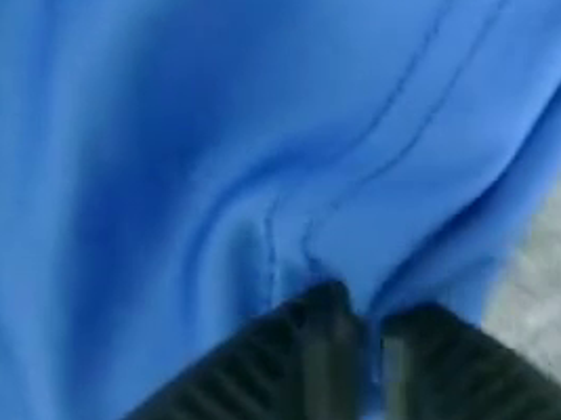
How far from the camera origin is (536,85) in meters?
0.107

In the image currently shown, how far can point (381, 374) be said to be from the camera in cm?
12.2

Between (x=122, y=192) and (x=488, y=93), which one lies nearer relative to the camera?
(x=488, y=93)

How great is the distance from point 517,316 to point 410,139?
29 millimetres

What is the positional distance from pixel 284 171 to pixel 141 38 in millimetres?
25

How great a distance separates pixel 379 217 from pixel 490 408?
0.030 metres

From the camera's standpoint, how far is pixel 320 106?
0.121 metres

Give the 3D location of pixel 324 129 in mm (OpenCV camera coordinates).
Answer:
(6, -10, 122)

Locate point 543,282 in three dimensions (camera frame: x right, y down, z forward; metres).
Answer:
(0.034, 0.010, 0.122)

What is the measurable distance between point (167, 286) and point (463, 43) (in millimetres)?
55

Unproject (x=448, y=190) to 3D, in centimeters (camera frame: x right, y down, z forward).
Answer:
(2.1, -0.2, 11.5)

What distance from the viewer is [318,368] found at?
4.67 inches

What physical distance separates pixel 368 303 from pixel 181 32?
42 millimetres

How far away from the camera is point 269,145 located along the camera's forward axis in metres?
0.125

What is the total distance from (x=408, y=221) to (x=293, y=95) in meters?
0.022

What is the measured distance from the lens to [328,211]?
4.86 inches

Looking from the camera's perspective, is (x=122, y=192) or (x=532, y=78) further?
(x=122, y=192)

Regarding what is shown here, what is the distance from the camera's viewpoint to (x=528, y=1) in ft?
0.346

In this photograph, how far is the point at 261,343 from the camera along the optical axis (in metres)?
0.118

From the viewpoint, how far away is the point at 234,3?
0.118 meters
